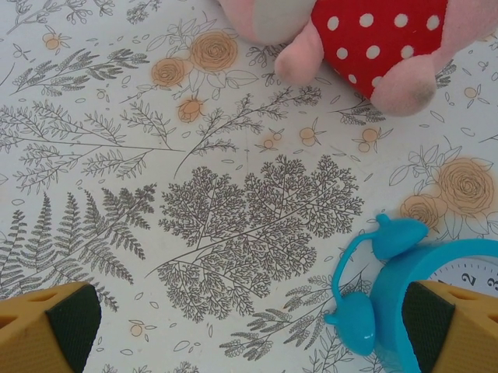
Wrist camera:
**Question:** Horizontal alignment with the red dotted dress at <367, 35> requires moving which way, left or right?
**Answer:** right

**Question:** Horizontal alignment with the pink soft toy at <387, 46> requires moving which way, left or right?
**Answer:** right

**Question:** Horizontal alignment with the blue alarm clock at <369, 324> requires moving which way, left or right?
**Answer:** right

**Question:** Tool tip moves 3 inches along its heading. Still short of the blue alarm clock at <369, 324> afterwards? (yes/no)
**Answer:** no

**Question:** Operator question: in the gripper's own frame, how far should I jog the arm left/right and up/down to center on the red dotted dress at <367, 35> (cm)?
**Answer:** 7.4 centimetres right, 7.2 centimetres up

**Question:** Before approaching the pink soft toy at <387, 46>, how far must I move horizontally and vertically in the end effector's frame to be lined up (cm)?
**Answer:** 8.6 centimetres right, 6.6 centimetres up

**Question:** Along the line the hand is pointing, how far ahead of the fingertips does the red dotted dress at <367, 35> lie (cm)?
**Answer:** 14.5 centimetres

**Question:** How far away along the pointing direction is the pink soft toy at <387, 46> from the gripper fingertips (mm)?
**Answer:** 140 millimetres

